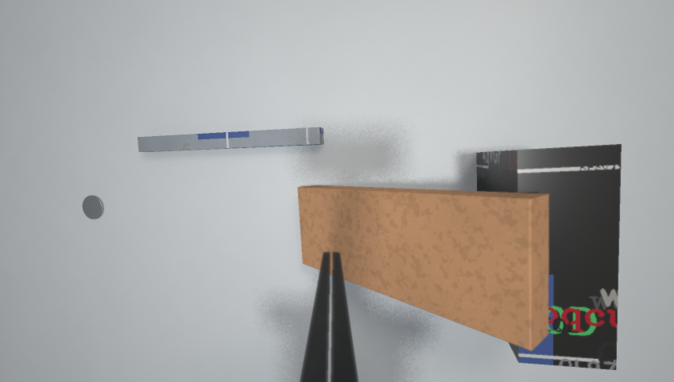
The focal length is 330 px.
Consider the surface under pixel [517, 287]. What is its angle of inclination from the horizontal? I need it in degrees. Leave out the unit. 38
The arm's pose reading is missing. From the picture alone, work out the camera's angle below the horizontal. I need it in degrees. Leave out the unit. 76
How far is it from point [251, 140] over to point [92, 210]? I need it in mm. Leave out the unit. 156
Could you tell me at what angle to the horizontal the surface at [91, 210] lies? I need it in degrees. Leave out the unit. 0
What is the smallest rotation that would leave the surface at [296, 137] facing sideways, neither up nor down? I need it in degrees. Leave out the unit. 90
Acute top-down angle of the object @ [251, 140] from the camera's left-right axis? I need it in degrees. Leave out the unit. 2
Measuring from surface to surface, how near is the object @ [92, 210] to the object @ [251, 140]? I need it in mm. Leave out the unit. 61
